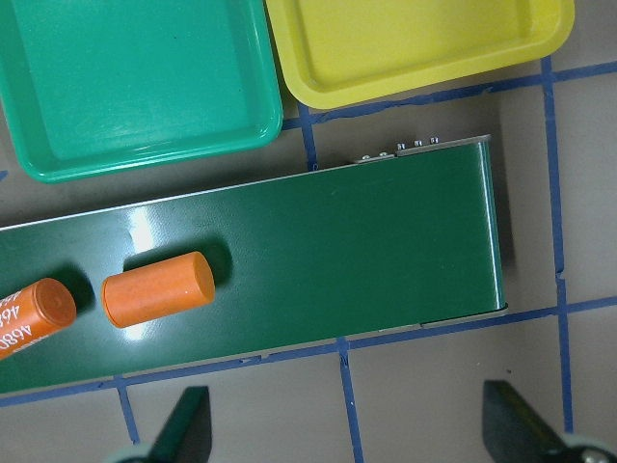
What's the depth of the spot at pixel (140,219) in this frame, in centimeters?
Close to 38.4 centimeters.
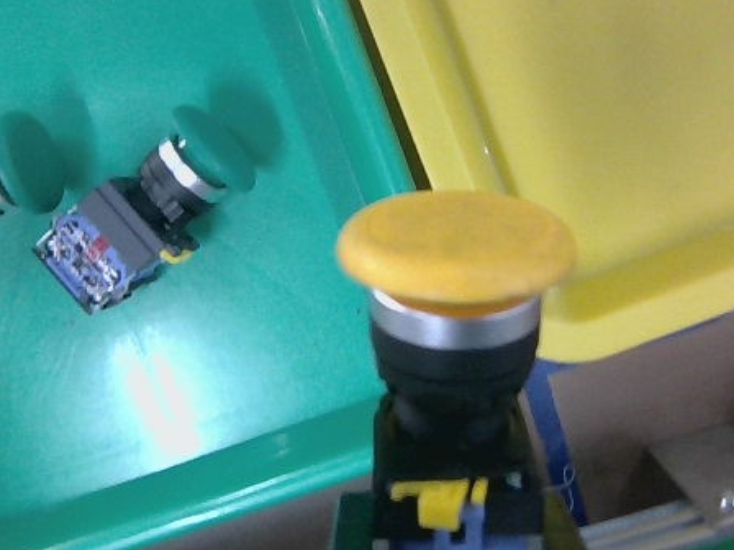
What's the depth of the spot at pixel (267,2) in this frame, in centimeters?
Close to 28.5 centimeters.
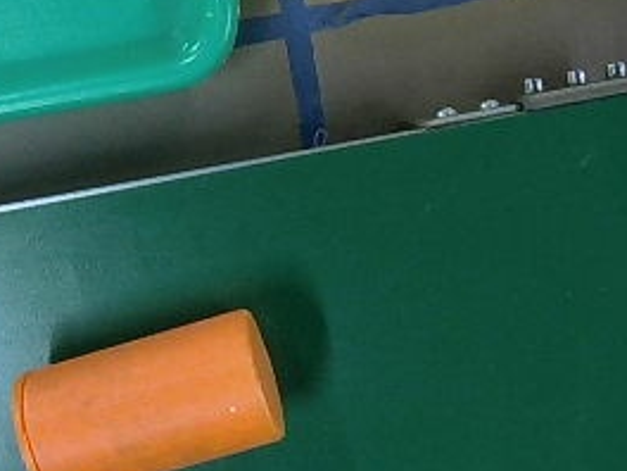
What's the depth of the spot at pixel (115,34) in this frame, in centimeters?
Close to 43.6 centimeters.
